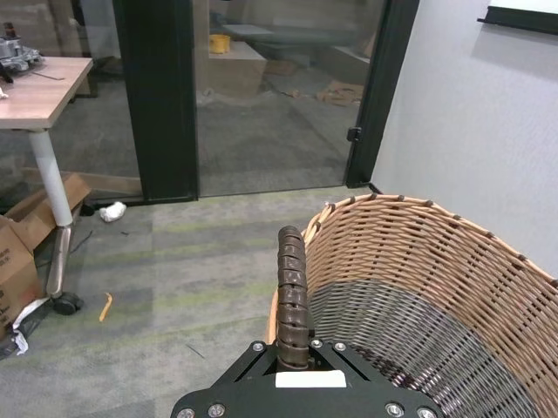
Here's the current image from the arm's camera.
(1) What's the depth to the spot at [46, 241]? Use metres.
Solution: 1.45 m
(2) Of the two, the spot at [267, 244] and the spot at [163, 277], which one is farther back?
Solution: the spot at [267, 244]
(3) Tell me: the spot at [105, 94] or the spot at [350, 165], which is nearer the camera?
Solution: the spot at [105, 94]
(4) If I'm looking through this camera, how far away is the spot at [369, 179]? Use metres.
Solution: 2.13 m
